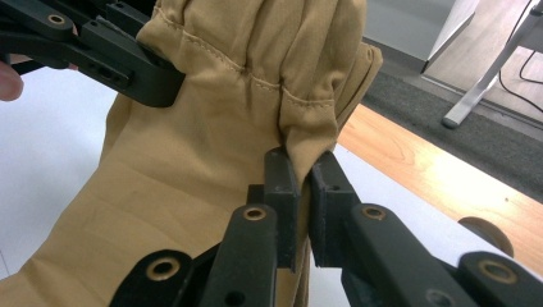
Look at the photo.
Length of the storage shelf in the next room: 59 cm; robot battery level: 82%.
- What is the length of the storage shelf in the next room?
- The storage shelf in the next room is 59 cm long.
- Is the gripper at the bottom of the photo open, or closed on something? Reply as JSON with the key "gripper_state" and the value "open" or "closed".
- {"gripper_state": "closed"}
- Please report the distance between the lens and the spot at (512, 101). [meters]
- 1.280 metres
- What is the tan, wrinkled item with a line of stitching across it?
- A piece of fabric, possibly a garment
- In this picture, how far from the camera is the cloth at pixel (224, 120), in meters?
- 0.104 metres
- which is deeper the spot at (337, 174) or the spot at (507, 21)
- the spot at (507, 21)
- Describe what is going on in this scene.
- Black grippers are handling a piece of tan fabric with gathered, stitched folds above a white surface. One gripper pinches a fold at the bottom of the view, and another holds the fabric at the upper left. Beside the white surface there is a strip of light wood, with a dark grey floor beyond it.
